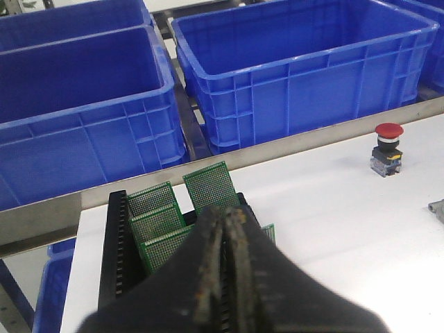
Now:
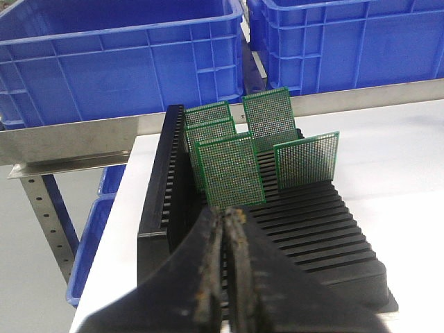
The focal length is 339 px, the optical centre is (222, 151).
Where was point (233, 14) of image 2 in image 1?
[165, 87]
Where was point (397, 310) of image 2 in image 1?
out of view
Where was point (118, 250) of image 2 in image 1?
out of view
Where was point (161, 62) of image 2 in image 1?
[98, 138]
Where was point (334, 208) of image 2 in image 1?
hidden
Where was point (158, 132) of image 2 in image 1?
[104, 205]
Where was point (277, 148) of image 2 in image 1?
hidden
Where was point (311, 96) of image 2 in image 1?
[249, 148]
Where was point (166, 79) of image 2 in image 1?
[105, 153]
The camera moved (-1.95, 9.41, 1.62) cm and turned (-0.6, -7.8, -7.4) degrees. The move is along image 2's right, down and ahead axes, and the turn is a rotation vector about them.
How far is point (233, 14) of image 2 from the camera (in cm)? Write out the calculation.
Match in image 1: (165, 87)
Lens distortion: small
Corrected for the turn = (165, 87) rotated by (0.6, 7.8, 7.4) degrees = (220, 80)
Disparity in y = 80 - 14 = 66 px
Pixels from centre = 80 - 151 = -71 px
Depth = (focal length * move down - pixels from centre * move ahead) / disparity = (339 * 9.41 - (-71) * 1.62) / 66 = (3189.99 - (-115.02)) / 66 = 3305.01 / 66 = 50.1 cm
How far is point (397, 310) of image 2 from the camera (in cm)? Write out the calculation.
Match in image 1: out of view, so can't triangulate
Depth: about 26.2 cm
